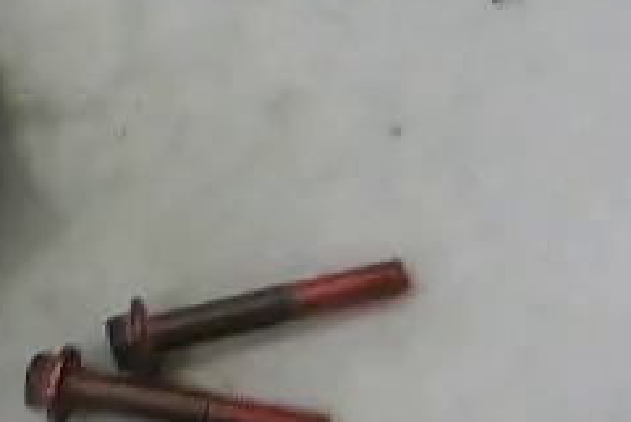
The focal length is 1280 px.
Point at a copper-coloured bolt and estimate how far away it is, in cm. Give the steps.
Pixel: (137, 336)
Edges: (111, 341), (396, 298)
Size in pixels = √((396 − 111)² + (341 − 298)²) = 288 px
Physical size ≈ 7.0 cm
Depth = focal length × physical size ÷ size in pixels = 1280 × 7.0 ÷ 288 = 31.1 cm
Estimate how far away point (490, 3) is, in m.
0.325
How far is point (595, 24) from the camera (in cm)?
31.9
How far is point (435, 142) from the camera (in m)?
0.318
